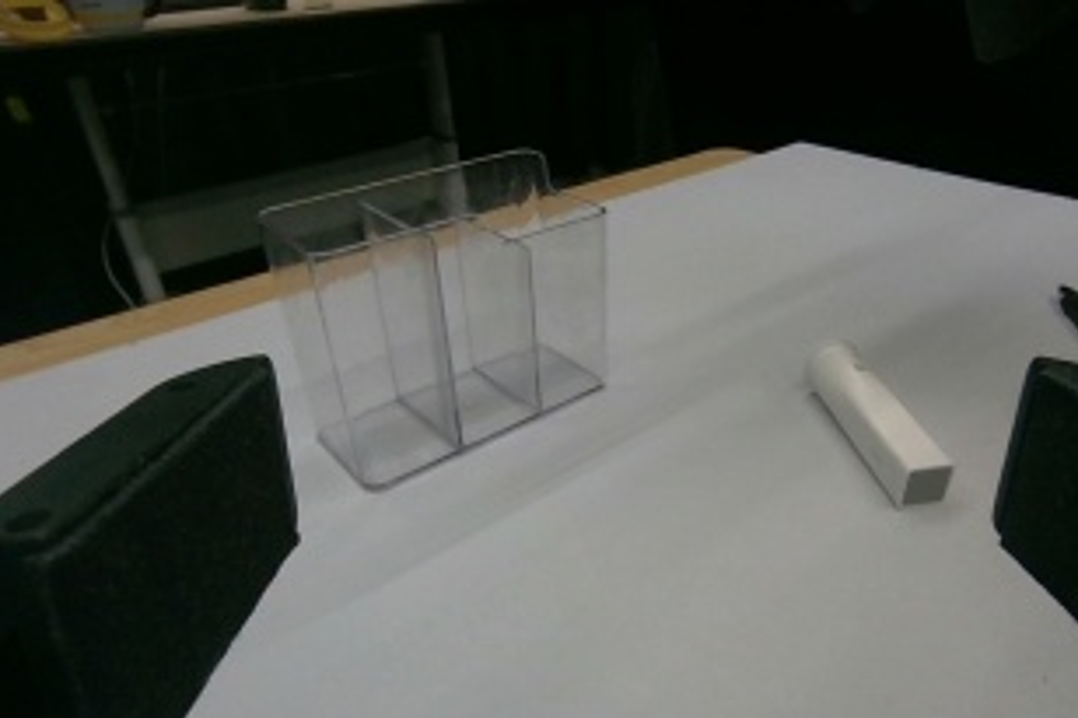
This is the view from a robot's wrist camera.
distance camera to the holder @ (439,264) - 28 cm
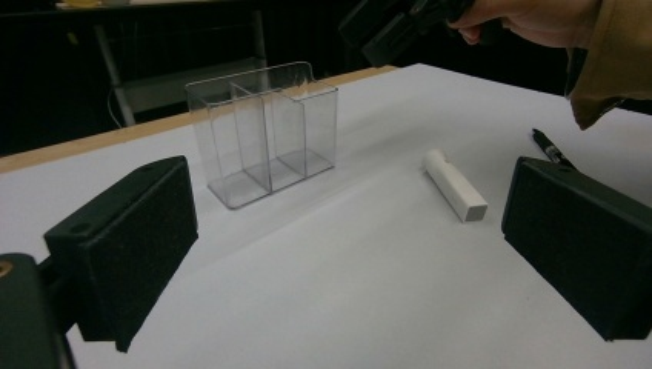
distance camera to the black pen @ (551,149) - 38 cm
